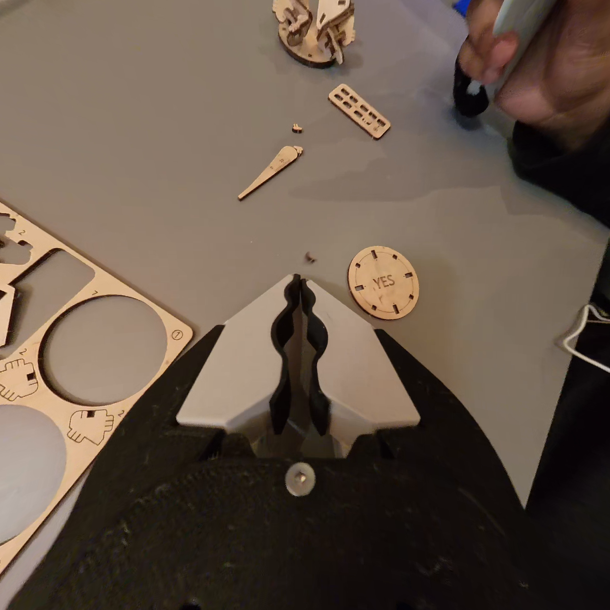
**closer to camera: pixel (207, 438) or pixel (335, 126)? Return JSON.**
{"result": "pixel (207, 438)"}

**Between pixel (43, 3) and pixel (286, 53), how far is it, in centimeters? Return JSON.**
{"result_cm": 16.2}

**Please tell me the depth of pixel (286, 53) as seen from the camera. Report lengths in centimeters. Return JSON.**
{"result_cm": 21.0}

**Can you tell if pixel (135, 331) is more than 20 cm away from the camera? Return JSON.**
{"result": false}

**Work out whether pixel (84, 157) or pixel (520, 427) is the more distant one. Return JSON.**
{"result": "pixel (520, 427)"}

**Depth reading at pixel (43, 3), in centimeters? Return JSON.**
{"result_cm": 16.8}

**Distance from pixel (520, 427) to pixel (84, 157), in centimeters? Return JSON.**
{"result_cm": 32.2}

